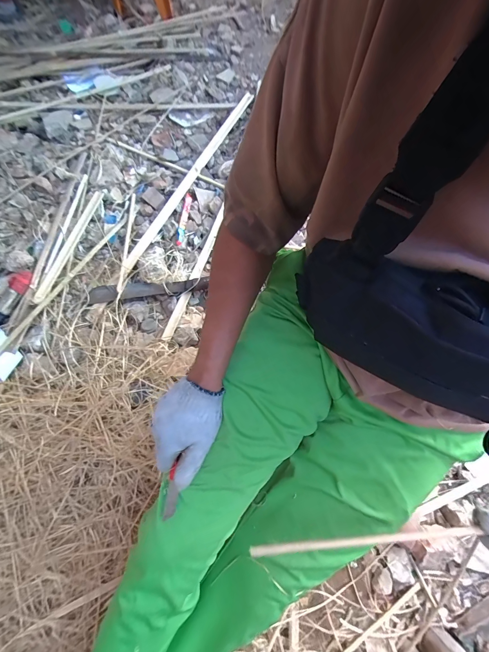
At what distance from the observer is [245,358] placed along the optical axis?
41.8cm

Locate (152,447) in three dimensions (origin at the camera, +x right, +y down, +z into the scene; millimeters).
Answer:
(-206, 273, 635)

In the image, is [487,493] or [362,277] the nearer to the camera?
[362,277]

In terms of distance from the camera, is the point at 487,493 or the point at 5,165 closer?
the point at 487,493

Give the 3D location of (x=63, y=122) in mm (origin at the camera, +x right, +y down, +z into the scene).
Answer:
(-625, -702, 979)

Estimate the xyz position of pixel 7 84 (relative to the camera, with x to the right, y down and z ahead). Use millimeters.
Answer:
(-943, -961, 1126)

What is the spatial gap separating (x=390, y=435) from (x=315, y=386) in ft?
0.422

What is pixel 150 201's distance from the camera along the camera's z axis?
0.870m

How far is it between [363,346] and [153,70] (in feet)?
4.307

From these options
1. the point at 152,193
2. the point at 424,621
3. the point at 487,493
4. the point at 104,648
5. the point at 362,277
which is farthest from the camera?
the point at 152,193

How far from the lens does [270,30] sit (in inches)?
44.57

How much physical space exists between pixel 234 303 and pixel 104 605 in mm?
643

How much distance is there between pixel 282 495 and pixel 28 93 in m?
1.618

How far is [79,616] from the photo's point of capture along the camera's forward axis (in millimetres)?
536

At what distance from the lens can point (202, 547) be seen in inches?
15.18

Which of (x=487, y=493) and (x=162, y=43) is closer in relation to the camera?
(x=487, y=493)

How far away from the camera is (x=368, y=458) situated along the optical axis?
41.2 cm

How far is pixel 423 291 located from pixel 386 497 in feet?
1.113

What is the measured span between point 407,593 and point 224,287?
77.1cm

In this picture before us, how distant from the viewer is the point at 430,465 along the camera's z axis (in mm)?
401

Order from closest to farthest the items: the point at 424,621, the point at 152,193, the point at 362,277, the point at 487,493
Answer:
the point at 362,277 → the point at 424,621 → the point at 487,493 → the point at 152,193

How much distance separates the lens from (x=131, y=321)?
0.789 meters

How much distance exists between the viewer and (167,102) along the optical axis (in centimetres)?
97.2
